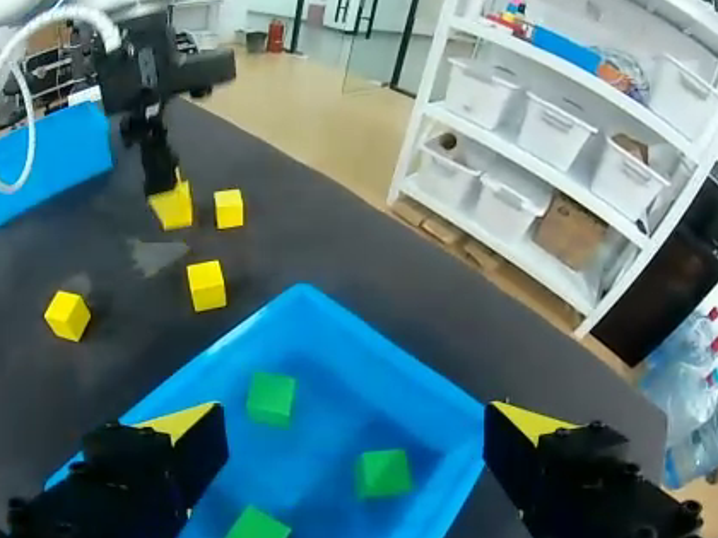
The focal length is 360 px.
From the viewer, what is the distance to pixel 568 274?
1410mm

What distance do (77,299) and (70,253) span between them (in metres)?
0.117

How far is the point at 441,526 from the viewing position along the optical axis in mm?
153

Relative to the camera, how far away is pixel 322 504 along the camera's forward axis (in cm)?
20.7

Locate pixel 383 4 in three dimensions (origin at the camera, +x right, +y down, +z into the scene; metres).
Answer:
(0.198, -2.380, 2.597)

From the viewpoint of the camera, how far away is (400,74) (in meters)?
3.015

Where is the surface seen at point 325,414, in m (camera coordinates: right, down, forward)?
(-0.026, 0.109, 0.257)

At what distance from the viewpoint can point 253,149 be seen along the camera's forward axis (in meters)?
0.527

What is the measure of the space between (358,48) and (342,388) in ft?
11.191

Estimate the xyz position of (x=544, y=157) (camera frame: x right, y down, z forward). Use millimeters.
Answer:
(700, -431, 1204)

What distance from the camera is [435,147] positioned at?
1.486 metres

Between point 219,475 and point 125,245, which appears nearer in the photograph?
point 219,475

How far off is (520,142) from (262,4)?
3.537 m

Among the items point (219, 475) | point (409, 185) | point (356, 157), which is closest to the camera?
point (219, 475)

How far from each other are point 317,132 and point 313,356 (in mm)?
2123

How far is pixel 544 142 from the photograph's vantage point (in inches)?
46.05

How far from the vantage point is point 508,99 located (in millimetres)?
1200

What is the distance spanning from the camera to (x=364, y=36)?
2828 millimetres

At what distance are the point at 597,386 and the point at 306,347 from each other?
0.313 metres

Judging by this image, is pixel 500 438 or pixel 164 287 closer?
pixel 500 438

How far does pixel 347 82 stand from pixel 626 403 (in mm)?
3302

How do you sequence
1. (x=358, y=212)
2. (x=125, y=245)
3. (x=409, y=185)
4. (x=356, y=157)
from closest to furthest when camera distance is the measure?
(x=125, y=245), (x=358, y=212), (x=409, y=185), (x=356, y=157)

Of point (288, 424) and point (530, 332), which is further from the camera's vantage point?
point (530, 332)
